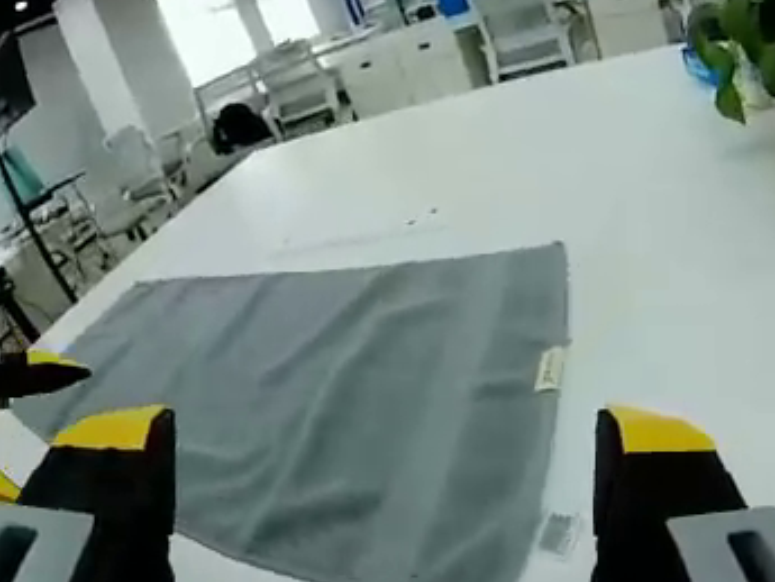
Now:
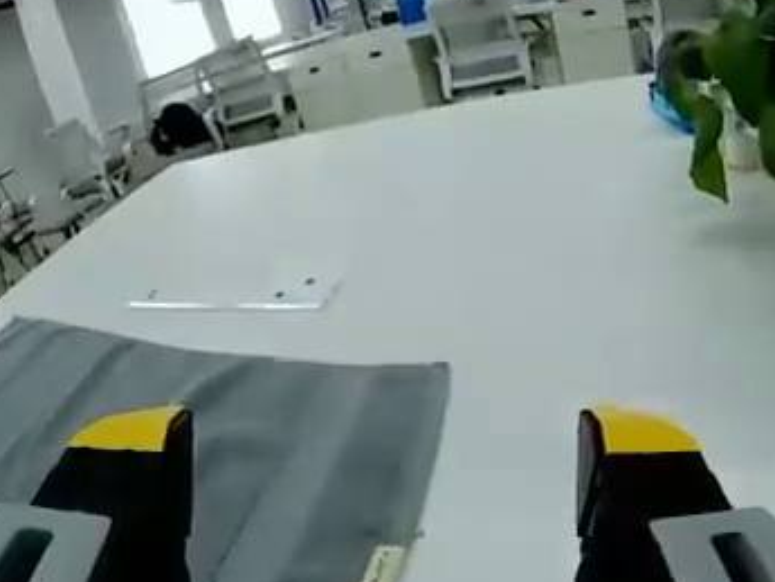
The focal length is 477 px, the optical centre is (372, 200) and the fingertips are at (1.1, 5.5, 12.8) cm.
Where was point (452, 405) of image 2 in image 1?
[571, 268]
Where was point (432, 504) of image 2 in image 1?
[574, 323]
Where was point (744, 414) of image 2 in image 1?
[773, 254]
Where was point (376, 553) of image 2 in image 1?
[544, 355]
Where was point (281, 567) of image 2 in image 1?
[474, 378]
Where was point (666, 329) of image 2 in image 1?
[710, 209]
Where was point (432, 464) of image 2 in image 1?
[567, 300]
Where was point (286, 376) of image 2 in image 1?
[436, 269]
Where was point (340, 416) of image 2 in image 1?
[491, 284]
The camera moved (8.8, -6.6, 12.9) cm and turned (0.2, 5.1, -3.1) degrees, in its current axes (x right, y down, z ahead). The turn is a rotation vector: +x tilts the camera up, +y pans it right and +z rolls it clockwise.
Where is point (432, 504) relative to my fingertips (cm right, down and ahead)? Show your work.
Same point in image 1: (574, 323)
Lens distortion: too large to triangulate
Depth by eye ≈ 22.5 cm
Right of the camera ≈ 3.3 cm
Down from the camera ≈ 17.0 cm
Offset = (right, down, depth) - fingertips = (3.3, 17.0, 22.5) - (1.1, 5.5, 12.8) = (2.2, 11.5, 9.7) cm
Between the fingers? no
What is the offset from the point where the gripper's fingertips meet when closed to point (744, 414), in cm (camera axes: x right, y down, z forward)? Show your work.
Same point in image 1: (773, 254)
Lens distortion: too large to triangulate
Depth by eye ≈ 19.4 cm
Right of the camera ≈ 21.8 cm
Down from the camera ≈ 12.6 cm
Offset = (right, down, depth) - fingertips = (21.8, 12.6, 19.4) - (1.1, 5.5, 12.8) = (20.7, 7.1, 6.6) cm
Between the fingers? no
